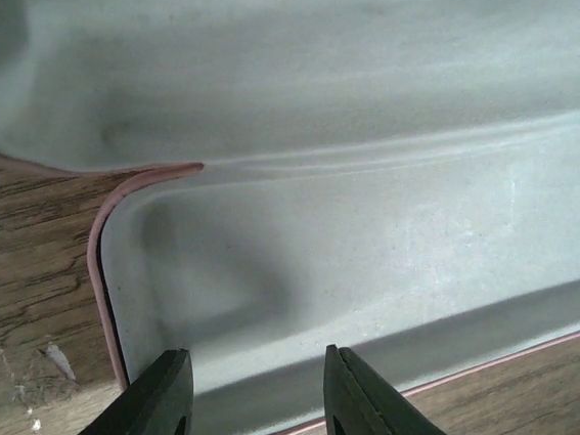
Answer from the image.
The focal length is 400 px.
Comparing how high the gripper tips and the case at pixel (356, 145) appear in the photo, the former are lower.
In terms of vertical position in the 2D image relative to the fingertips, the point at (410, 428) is further down.
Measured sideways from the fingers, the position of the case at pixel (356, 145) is 2.4 centimeters to the right.
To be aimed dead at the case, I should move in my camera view up.
